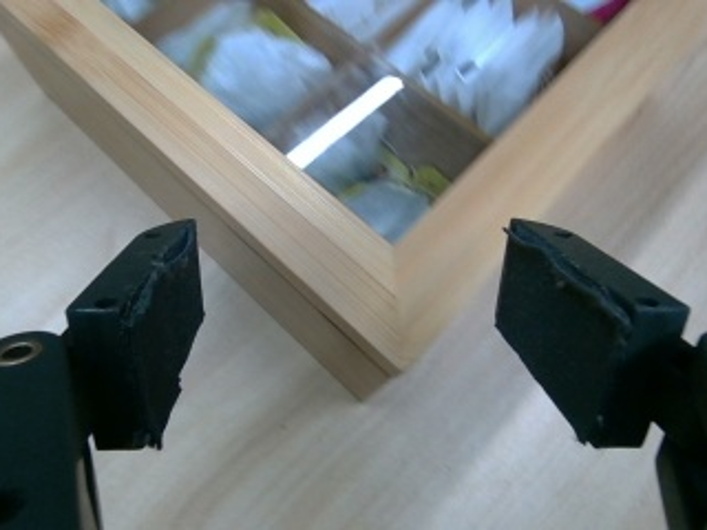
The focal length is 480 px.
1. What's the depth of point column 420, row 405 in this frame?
Looks like 19.8 cm.
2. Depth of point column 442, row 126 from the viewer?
Approximately 16.8 cm.
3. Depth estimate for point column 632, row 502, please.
The depth is 19.3 cm.
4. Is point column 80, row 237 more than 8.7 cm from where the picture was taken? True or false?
True
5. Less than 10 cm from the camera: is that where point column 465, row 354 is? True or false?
False
